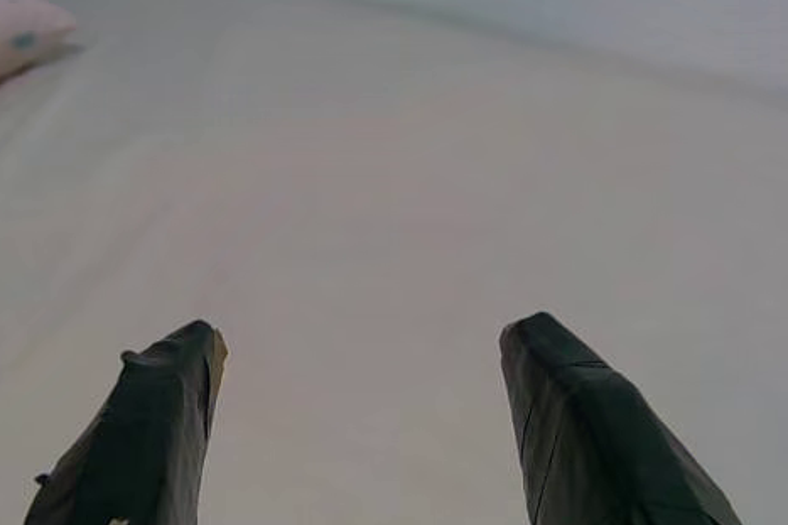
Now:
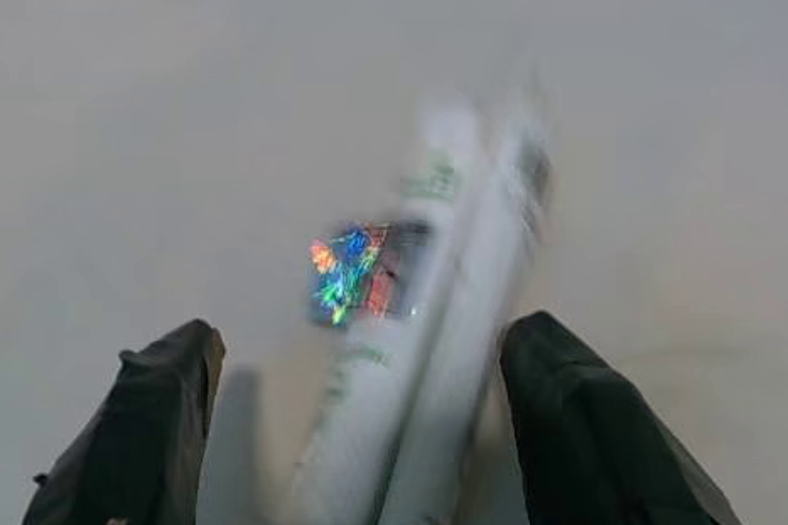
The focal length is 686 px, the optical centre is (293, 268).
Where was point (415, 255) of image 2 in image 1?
out of view
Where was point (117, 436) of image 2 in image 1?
on the gripper
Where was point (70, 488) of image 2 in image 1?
on the gripper
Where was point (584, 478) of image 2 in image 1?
on the gripper
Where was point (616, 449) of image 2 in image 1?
on the gripper
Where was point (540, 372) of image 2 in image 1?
on the gripper
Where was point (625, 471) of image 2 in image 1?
on the gripper
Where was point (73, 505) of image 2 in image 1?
on the gripper
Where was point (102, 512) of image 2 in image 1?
on the gripper
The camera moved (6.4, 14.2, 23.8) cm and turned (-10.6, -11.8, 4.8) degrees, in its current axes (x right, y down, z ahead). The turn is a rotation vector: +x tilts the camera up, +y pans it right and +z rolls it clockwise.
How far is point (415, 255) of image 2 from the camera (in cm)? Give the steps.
Match in image 1: out of view, so can't triangulate
Estimated depth ≈ 11.7 cm
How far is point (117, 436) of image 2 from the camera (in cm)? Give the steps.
Match in image 1: it moves with the camera, so can't triangulate
Estimated depth ≈ 7.6 cm
